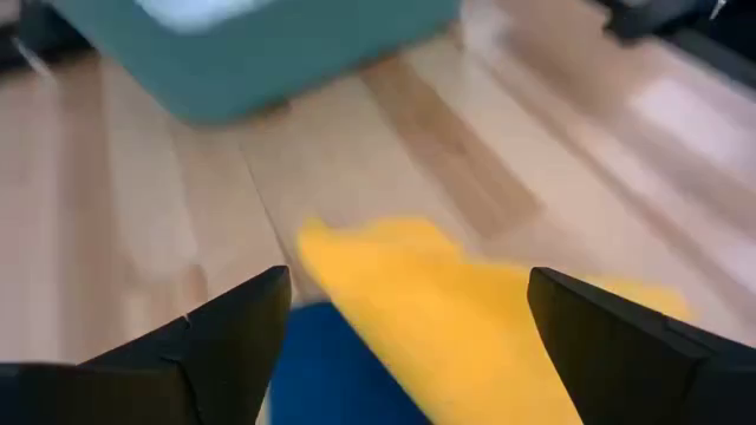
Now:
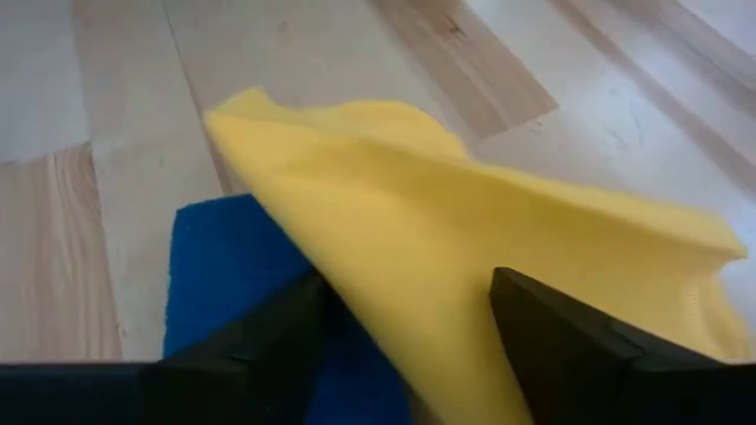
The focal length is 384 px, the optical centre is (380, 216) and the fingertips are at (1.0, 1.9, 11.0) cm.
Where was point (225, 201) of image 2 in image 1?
[310, 309]
